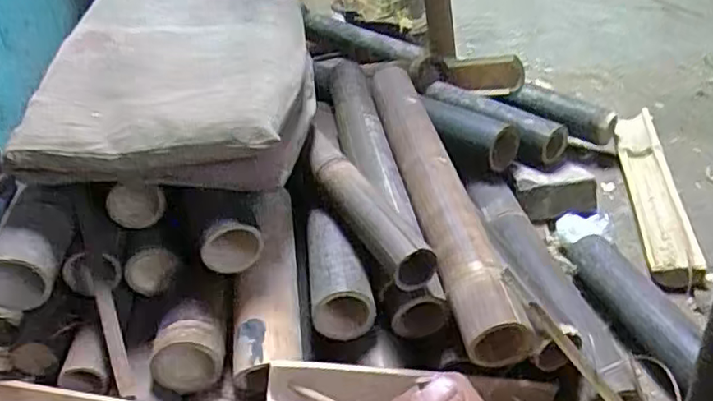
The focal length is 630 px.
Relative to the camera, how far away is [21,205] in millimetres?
710

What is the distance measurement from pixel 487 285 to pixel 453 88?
0.48m

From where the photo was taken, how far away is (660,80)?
4.085 ft

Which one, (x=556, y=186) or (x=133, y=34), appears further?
(x=556, y=186)

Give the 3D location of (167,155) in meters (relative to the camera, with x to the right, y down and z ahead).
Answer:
(-0.192, -0.045, 0.639)

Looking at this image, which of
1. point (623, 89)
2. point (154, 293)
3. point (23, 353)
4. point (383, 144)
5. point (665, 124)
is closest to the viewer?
point (23, 353)

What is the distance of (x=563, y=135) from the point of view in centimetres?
93.0

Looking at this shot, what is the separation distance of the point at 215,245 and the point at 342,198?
0.16 metres

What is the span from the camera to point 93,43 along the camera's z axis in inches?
30.64

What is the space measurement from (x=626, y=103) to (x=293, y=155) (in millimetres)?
821

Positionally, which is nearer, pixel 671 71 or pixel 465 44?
pixel 671 71

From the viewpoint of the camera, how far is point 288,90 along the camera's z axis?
73.3 centimetres

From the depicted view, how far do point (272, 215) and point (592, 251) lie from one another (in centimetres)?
41.0

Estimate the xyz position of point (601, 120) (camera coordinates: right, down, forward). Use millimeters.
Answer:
(400, -131, 1027)

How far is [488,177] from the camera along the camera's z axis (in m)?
0.94

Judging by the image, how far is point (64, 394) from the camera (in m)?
0.58

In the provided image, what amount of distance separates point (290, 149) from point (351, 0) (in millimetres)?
750

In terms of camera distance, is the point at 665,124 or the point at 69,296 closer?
the point at 69,296

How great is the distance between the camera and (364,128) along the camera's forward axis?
898 millimetres

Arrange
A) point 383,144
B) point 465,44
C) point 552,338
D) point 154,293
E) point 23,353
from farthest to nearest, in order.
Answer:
point 465,44 → point 383,144 → point 154,293 → point 23,353 → point 552,338

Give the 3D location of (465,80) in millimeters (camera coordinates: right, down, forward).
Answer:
(181, -200, 1048)

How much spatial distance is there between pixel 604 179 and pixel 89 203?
75.6 cm

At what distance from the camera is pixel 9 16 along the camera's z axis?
76.5 centimetres
